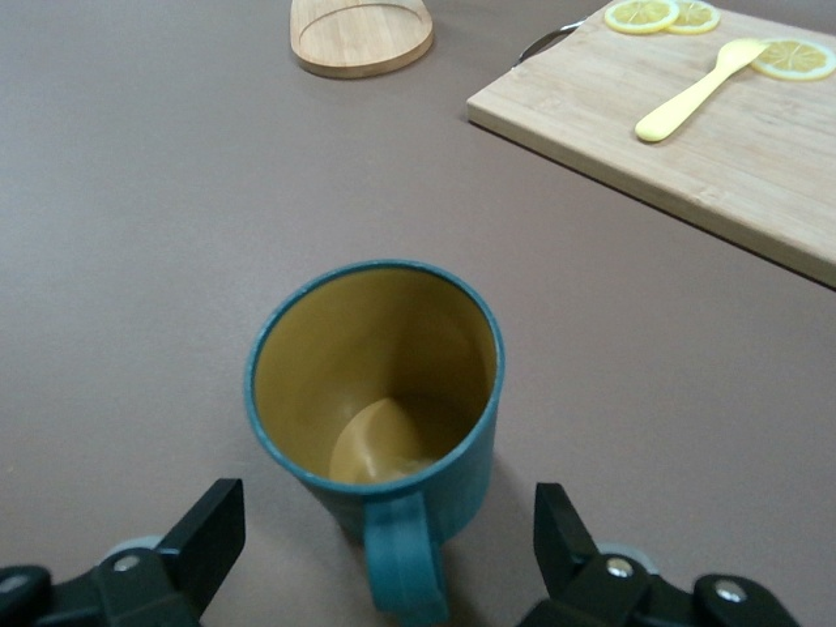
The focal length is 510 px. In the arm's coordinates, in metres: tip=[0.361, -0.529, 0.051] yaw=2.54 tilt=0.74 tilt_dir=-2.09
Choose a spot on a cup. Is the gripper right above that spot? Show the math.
Cup: pixel (375, 369)
Where the gripper would land: (409, 552)
Gap right in the picture ≈ -0.012 m
Gap up in the picture ≈ 0.071 m
Picture right, in the arm's axes = (cos(yaw), sin(yaw)) = (cos(2.54), sin(2.54)) = (-0.824, 0.566)
Picture up, in the arm's axes = (-sin(yaw), cos(yaw)) = (-0.566, -0.824)
Move = gap right × picture right + gap up × picture up = -0.012 × (-0.824, 0.566) + 0.071 × (-0.566, -0.824) = (-0.030, -0.065) m
New position = tip + move = (0.361, -0.529) + (-0.030, -0.065) = (0.331, -0.594) m
Distance to move = √((-0.030)² + (-0.065)²) = 0.072 m
Lined up (within 0.02 m)? 0.072 ≥ 0.02, so no
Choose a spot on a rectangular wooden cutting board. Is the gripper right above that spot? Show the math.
Rectangular wooden cutting board: pixel (745, 170)
Where the gripper would land: (409, 552)
Gap right in the picture ≈ 0.209 m
Gap up in the picture ≈ 0.209 m
Picture right, in the arm's axes = (cos(yaw), sin(yaw)) = (cos(2.54), sin(2.54)) = (-0.824, 0.566)
Picture up, in the arm's axes = (-sin(yaw), cos(yaw)) = (-0.566, -0.824)
Move = gap right × picture right + gap up × picture up = 0.209 × (-0.824, 0.566) + 0.209 × (-0.566, -0.824) = (-0.291, -0.054) m
New position = tip + move = (0.361, -0.529) + (-0.291, -0.054) = (0.070, -0.583) m
Distance to move = √((-0.291)² + (-0.054)²) = 0.296 m
Lined up (within 0.02 m)? 0.296 ≥ 0.02, so no
